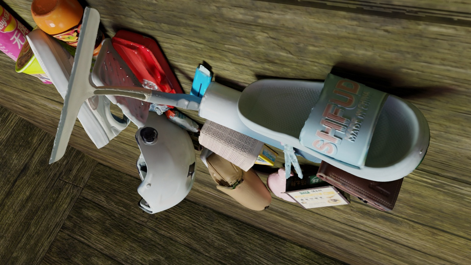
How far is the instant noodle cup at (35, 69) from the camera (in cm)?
63.3
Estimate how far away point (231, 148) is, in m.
0.588
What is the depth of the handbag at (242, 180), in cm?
89.4
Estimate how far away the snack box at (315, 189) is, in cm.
75.1
